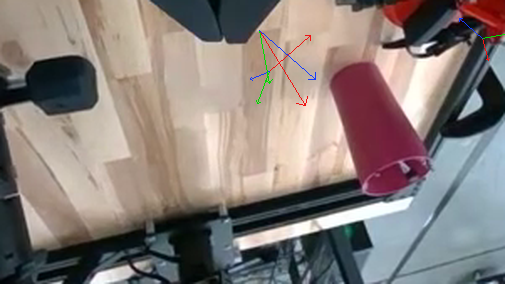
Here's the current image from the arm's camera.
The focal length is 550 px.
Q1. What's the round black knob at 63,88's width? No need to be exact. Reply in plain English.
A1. I'd estimate 0.05 metres.

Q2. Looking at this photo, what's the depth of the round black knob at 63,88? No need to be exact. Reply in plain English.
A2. 0.38 metres from the camera.

